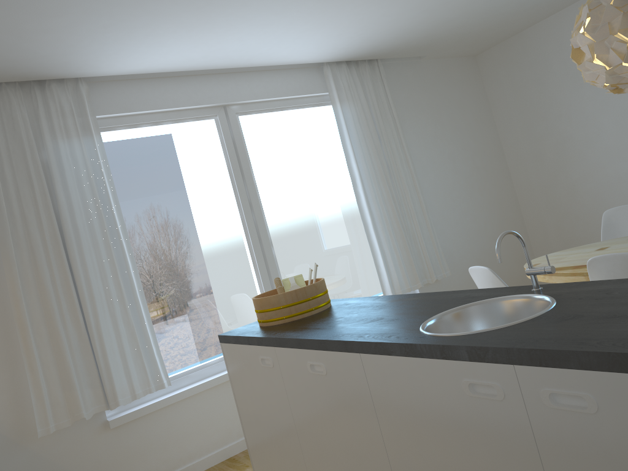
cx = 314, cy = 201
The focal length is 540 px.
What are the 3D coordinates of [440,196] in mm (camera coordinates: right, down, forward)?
(1210, -45, 5209)

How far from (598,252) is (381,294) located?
6.08 ft

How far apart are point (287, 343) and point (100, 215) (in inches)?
74.0

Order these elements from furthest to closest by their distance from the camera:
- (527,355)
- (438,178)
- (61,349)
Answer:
(438,178) > (61,349) > (527,355)

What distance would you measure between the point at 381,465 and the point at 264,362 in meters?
0.77

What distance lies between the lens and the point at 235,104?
14.1ft

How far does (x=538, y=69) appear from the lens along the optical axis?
5.33 meters

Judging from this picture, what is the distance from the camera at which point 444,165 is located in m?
5.32

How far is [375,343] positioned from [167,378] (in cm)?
229

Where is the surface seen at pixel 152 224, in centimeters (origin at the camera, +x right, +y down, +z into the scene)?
(-113, 16, 381)

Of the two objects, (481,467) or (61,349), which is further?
(61,349)

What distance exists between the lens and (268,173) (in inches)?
172

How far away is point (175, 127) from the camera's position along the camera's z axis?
159 inches

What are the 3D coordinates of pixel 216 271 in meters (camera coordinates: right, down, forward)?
(-0.71, 0.52, 3.99)

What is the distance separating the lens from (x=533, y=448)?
1248 mm

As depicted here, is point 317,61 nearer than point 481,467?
No

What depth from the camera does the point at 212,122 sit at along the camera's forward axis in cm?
420

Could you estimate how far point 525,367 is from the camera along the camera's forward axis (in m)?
1.22

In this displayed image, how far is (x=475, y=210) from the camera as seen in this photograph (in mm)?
5432

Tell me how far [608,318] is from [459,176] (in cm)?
424

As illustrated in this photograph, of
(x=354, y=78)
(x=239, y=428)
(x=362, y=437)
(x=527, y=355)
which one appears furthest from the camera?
(x=354, y=78)

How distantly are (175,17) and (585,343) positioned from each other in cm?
272
